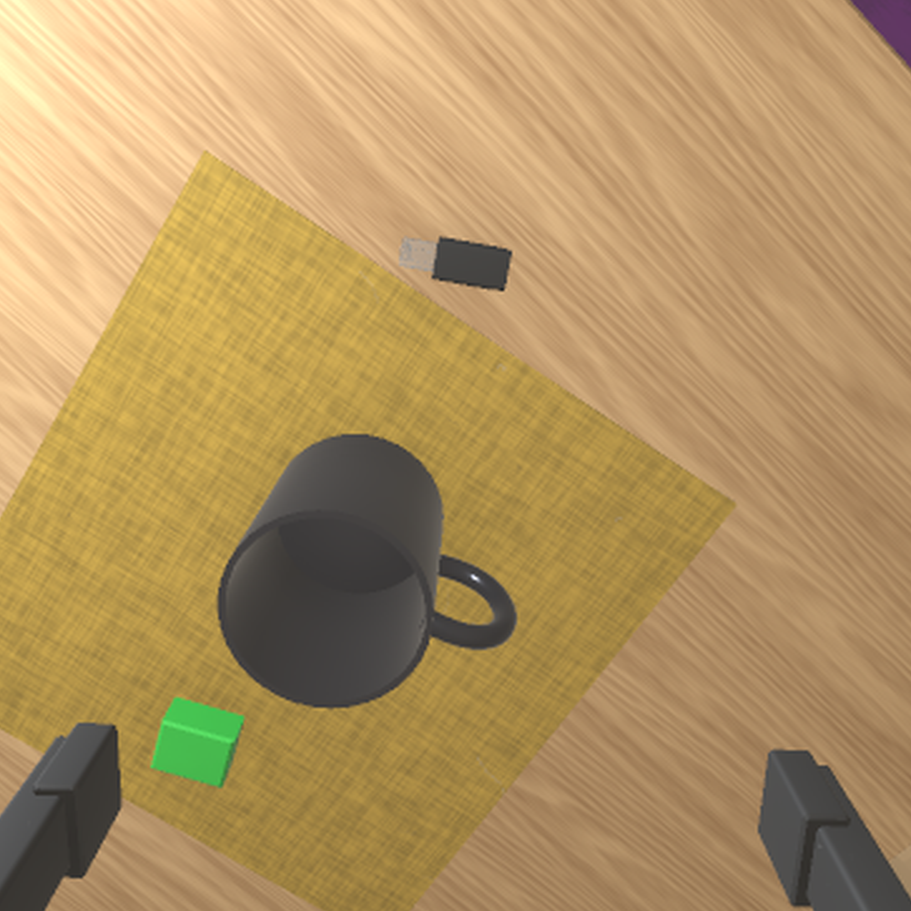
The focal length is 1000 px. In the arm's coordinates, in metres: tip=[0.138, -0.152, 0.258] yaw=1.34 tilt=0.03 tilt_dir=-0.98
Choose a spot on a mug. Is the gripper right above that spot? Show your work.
Mug: at (345, 580)
Going straight down, the gripper lands at: (467, 361)
Gap right in the image ≈ -0.054 m
Gap up in the image ≈ -0.107 m
Image right, in the arm's axes = (cos(yaw), sin(yaw)) = (cos(1.34), sin(1.34)) = (0.229, 0.973)
Image up, in the arm's axes = (-sin(yaw), cos(yaw)) = (-0.973, 0.229)
Move = gap right · image right + gap up · image up = -0.054 · (0.229, 0.973) + (-0.107) · (-0.973, 0.229) = (0.092, -0.077) m
Goal = tip + move = (0.138, -0.152) + (0.092, -0.077) = (0.230, -0.229) m
Distance to move = √(0.092² + (-0.077)²) = 0.120 m
Lined up (within 0.02 m)? 0.120 ≥ 0.02, so no
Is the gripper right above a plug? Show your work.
Plug: at (458, 262)
Going straight down, the gripper lands at: (467, 361)
Gap right in the image ≈ -0.005 m
Gap up in the image ≈ 0.045 m
Image right, in the arm's axes = (cos(yaw), sin(yaw)) = (cos(1.34), sin(1.34)) = (0.229, 0.973)
Image up, in the arm's axes = (-sin(yaw), cos(yaw)) = (-0.973, 0.229)
Move = gap right · image right + gap up · image up = -0.005 · (0.229, 0.973) + 0.045 · (-0.973, 0.229) = (-0.045, 0.005) m
Goal = tip + move = (0.138, -0.152) + (-0.045, 0.005) = (0.093, -0.147) m
Distance to move = √((-0.045)² + 0.005²) = 0.045 m
Lined up (within 0.02 m)? 0.045 ≥ 0.02, so no
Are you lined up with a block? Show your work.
Block: at (197, 741)
Going straight down, the gripper lands at: (467, 361)
Gap right in the image ≈ -0.123 m
Gap up in the image ≈ -0.186 m
Image right, in the arm's axes = (cos(yaw), sin(yaw)) = (cos(1.34), sin(1.34)) = (0.229, 0.973)
Image up, in the arm's axes = (-sin(yaw), cos(yaw)) = (-0.973, 0.229)
Move = gap right · image right + gap up · image up = -0.123 · (0.229, 0.973) + (-0.186) · (-0.973, 0.229) = (0.153, -0.162) m
Goal = tip + move = (0.138, -0.152) + (0.153, -0.162) = (0.291, -0.314) m
Distance to move = √(0.153² + (-0.162)²) = 0.223 m
Lined up (within 0.02 m)? 0.223 ≥ 0.02, so no
